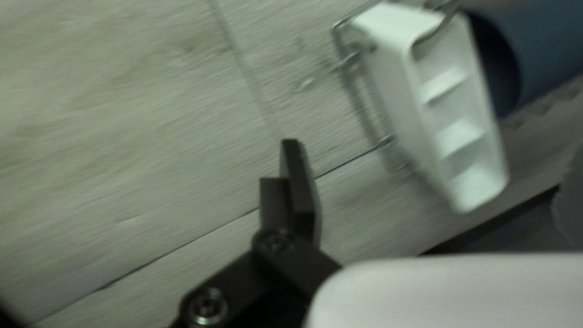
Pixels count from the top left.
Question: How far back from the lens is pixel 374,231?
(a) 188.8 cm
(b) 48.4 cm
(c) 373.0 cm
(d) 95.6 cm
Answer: (b) 48.4 cm

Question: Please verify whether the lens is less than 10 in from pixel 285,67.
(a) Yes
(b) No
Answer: (b) No

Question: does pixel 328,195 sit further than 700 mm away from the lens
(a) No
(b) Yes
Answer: (a) No

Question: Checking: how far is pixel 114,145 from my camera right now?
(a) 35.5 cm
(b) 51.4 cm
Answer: (a) 35.5 cm

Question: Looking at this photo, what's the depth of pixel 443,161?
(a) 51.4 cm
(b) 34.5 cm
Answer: (b) 34.5 cm

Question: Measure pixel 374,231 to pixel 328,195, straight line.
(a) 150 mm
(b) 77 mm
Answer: (b) 77 mm

